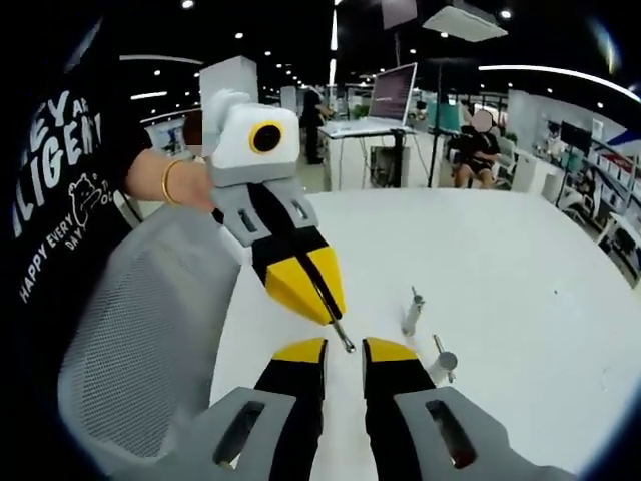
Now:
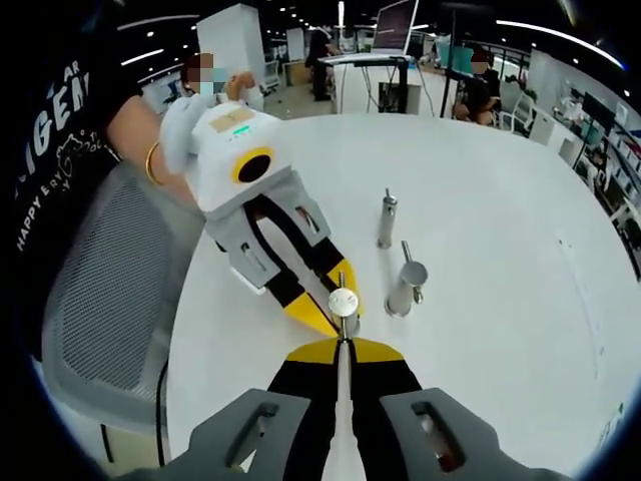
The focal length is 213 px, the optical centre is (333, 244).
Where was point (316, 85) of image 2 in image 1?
[309, 148]
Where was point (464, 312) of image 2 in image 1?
[479, 376]
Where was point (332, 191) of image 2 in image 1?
[354, 282]
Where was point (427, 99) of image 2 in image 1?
[419, 161]
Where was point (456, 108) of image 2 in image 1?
[443, 165]
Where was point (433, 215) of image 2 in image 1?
[446, 297]
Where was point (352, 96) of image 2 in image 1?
[345, 162]
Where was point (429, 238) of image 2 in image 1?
[445, 320]
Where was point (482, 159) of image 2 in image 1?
[480, 229]
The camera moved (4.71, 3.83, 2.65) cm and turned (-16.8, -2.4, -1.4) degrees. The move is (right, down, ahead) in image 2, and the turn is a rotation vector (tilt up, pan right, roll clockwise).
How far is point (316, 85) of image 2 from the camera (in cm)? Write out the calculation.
In image 1: (309, 148)
Lens distortion: too large to triangulate
Depth by eye: about 285.2 cm
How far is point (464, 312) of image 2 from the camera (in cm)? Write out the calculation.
In image 1: (479, 376)
Lens distortion: too large to triangulate
Depth by eye: about 17.6 cm
